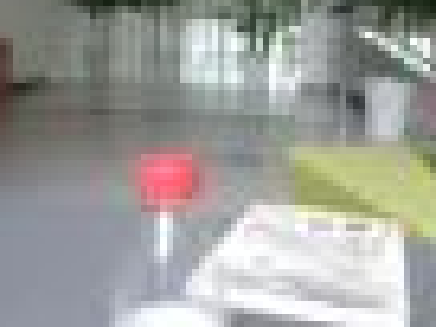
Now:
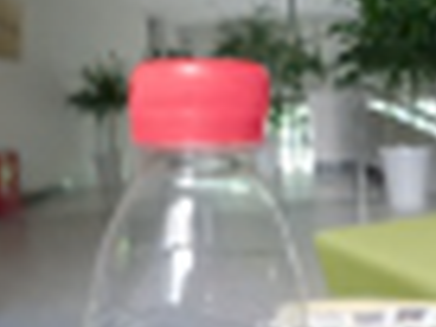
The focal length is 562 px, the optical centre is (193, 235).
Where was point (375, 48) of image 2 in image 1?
out of view
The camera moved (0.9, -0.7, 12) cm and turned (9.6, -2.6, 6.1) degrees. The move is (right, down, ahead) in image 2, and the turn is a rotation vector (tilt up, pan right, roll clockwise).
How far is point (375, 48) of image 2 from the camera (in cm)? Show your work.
In image 1: out of view, so can't triangulate
Depth: about 349.5 cm
